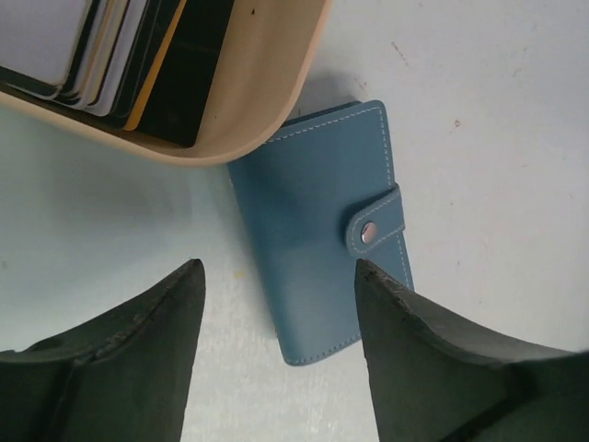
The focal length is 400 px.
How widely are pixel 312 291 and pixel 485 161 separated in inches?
5.98

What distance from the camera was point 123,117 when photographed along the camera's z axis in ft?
0.401

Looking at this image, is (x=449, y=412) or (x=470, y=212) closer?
(x=449, y=412)

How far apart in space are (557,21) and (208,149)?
10.24 inches

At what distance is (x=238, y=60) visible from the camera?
5.79 inches

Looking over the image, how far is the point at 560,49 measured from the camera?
26.6cm

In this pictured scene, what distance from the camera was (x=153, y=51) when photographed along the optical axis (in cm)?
12.4

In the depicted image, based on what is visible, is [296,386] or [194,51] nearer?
[194,51]

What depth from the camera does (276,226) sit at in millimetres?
160

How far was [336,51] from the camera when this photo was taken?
184 mm

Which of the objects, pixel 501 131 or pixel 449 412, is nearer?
pixel 449 412

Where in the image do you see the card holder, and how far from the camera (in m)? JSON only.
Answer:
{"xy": [314, 239], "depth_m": 0.168}

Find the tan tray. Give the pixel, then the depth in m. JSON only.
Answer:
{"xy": [259, 120], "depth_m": 0.132}

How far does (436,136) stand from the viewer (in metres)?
0.226

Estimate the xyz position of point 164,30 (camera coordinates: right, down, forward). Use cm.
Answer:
(-4.2, -6.1, 12.5)

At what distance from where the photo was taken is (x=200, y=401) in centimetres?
18.4

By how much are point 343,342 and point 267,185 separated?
85mm

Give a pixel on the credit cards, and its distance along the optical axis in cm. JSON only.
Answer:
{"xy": [28, 37], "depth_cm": 10.2}

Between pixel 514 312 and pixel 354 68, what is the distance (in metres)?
0.226

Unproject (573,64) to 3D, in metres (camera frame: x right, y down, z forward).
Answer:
(0.193, -0.108, 0.277)
